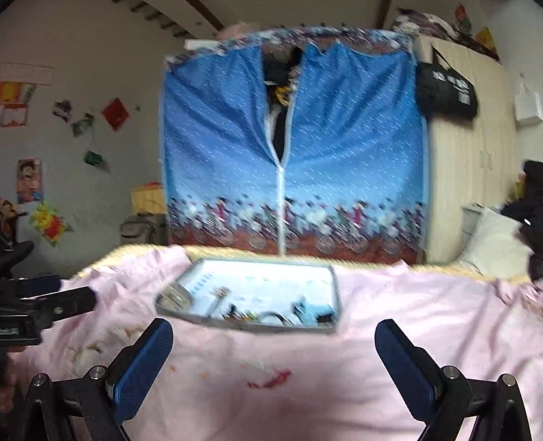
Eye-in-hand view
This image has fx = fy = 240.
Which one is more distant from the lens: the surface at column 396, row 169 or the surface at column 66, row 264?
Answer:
The surface at column 66, row 264.
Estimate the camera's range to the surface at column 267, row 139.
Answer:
122.4 cm.
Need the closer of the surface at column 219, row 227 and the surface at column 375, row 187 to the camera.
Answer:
The surface at column 375, row 187.
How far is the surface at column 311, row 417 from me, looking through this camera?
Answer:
19.1 cm.
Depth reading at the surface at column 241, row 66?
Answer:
119.4 cm.
